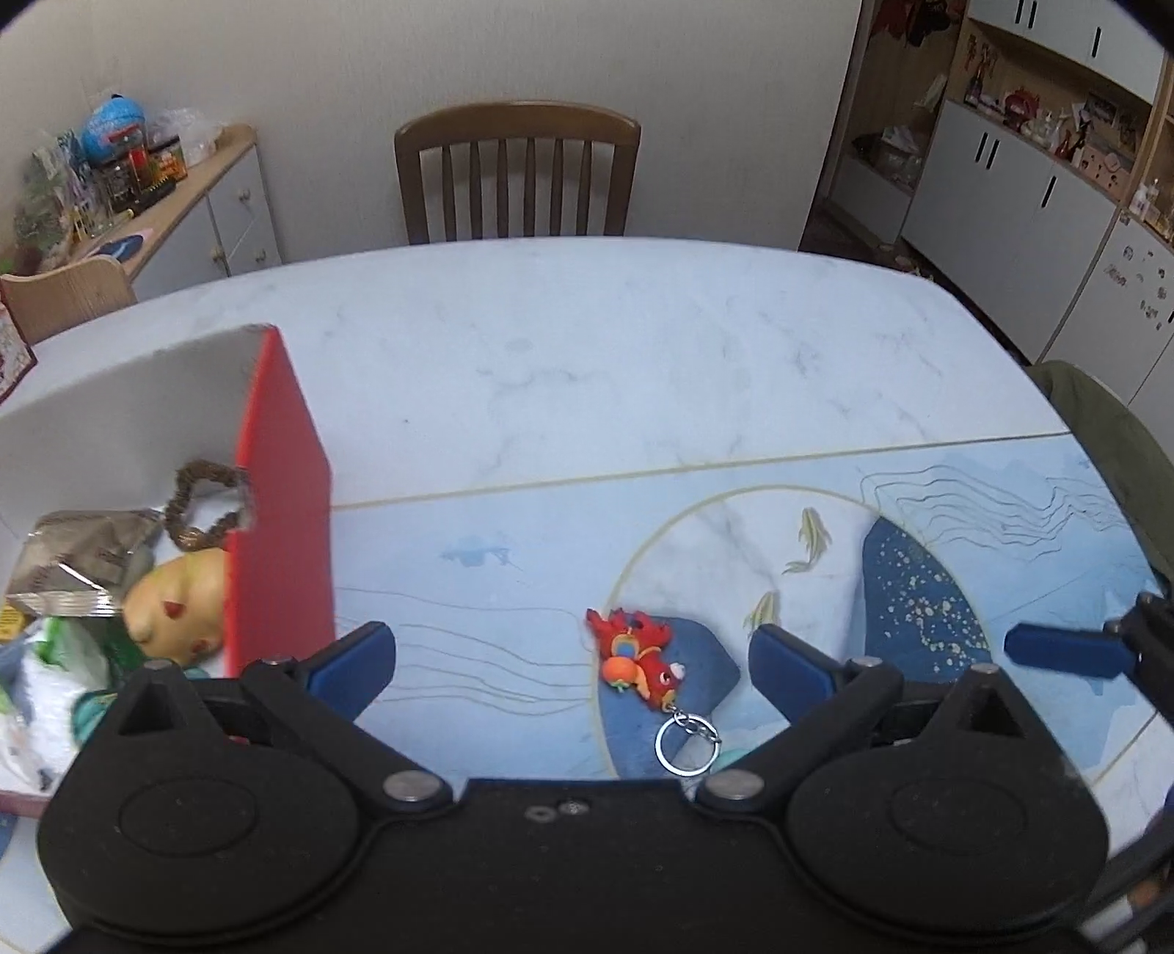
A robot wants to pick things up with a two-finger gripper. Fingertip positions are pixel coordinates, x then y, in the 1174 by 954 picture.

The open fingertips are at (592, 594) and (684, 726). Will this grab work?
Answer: No

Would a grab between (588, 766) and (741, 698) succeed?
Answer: No

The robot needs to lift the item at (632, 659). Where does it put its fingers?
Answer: [[578, 677], [693, 648]]

